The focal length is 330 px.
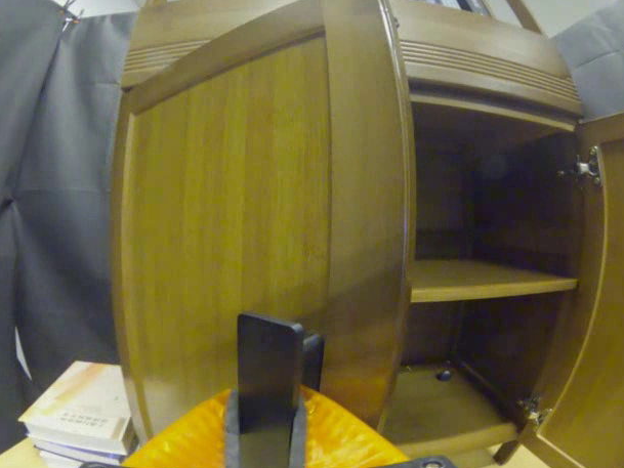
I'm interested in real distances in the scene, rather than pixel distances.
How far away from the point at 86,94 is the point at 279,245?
2.414 ft

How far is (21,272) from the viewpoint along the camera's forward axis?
52.3 cm

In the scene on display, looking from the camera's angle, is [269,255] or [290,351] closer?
[290,351]

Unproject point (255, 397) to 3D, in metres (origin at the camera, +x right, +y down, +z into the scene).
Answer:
(-0.019, 0.071, 0.109)

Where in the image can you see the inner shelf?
[488,278]

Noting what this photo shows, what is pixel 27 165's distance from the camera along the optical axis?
0.52 meters

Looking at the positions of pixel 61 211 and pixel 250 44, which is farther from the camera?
pixel 61 211

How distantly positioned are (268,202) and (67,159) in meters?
0.66

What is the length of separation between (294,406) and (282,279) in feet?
0.25

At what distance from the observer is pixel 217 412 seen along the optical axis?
0.11 meters

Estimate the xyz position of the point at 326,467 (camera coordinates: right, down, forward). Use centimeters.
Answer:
(0.8, 7.9, 7.5)

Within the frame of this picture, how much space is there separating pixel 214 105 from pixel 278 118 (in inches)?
1.94

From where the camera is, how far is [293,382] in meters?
0.10

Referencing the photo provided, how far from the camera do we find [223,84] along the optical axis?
0.18 metres

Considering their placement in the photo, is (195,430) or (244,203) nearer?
(195,430)

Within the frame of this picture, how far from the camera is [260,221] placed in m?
0.17

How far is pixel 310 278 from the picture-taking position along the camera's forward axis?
0.16 metres

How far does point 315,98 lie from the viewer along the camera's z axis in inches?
6.03
